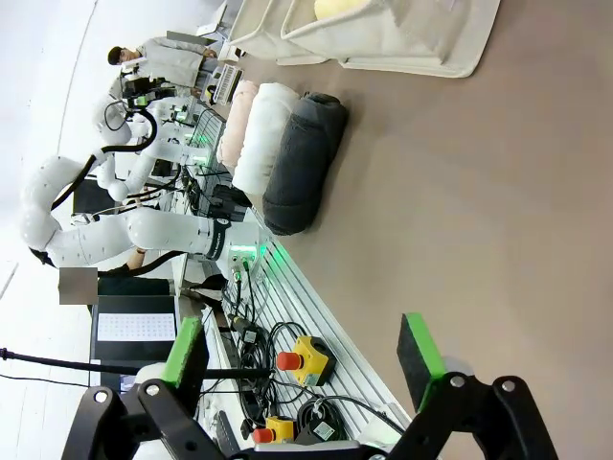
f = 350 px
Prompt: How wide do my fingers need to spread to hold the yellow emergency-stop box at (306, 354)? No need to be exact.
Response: approx. 0.10 meters

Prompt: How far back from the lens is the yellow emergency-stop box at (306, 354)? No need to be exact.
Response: approx. 0.65 meters

